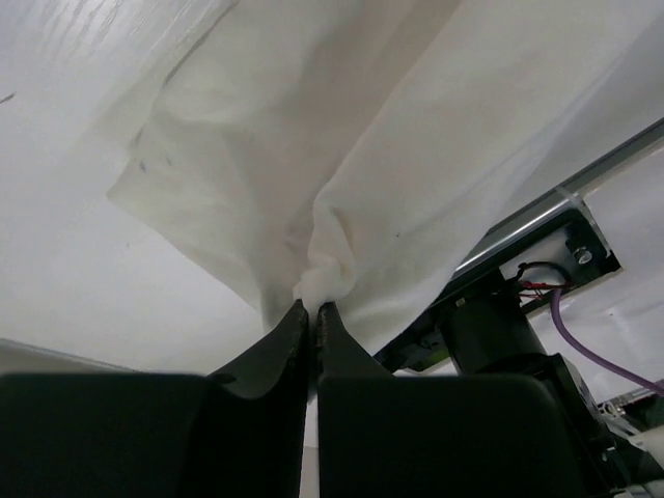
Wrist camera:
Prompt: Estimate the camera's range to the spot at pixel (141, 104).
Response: 0.172 m

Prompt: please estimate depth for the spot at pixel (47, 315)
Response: 0.264 m

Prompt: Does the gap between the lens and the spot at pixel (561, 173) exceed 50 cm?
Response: Nope

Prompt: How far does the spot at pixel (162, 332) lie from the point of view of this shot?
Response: 0.297 m

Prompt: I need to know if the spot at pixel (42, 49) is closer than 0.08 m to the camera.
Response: Nope

